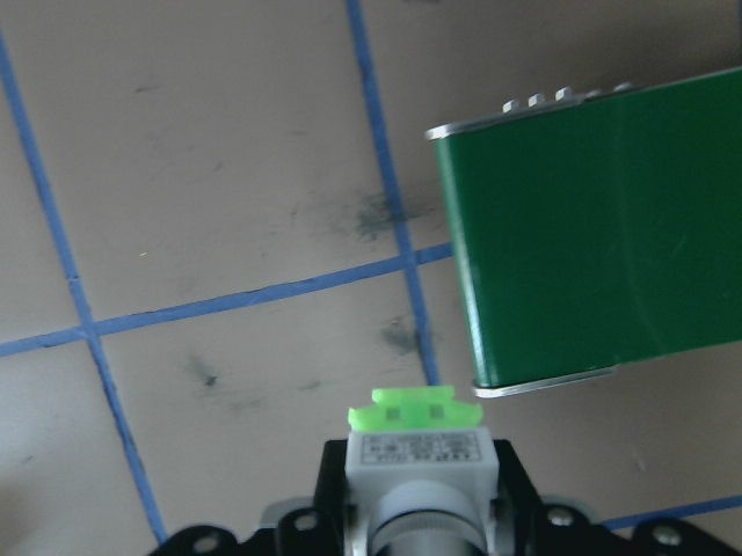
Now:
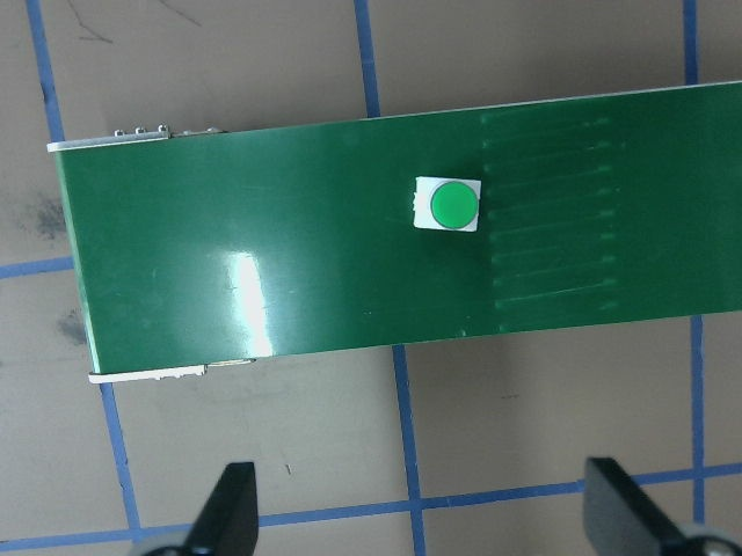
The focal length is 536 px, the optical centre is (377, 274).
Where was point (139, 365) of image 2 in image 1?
[541, 373]
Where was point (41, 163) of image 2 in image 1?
[357, 156]
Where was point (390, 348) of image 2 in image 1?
out of view
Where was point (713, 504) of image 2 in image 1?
out of view
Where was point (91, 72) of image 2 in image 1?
[412, 41]
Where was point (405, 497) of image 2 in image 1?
out of view
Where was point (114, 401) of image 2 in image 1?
hidden
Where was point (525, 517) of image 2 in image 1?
out of view
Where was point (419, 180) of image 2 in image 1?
out of view
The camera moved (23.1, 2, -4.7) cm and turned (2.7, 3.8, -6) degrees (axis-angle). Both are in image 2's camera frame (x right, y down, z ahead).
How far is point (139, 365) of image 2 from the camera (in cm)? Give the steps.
Same point in image 1: (541, 373)
Lens distortion: small
Corrected for the turn = (541, 373) rotated by (-2.7, -3.8, 6) degrees = (492, 412)
Shift in x = 492 - 139 = 353 px
Pixels from centre = 492 - 377 = 115 px
Depth = (focal length * move right - pixels from centre * move ahead) / shift = (536 * 23.1 - 115 * (-4.7)) / 353 = (12381.6 - (-540.5)) / 353 = 12922.1 / 353 = 36.6 cm
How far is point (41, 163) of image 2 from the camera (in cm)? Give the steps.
Same point in image 1: (357, 156)
Lens distortion: small
Corrected for the turn = (357, 156) rotated by (-2.7, -3.8, 6) degrees = (333, 179)
Shift in x = 333 - 41 = 292 px
Pixels from centre = 333 - 377 = -44 px
Depth = (focal length * move right - pixels from centre * move ahead) / shift = (536 * 23.1 - (-44) * (-4.7)) / 292 = (12381.6 - 206.8) / 292 = 12174.8 / 292 = 41.7 cm
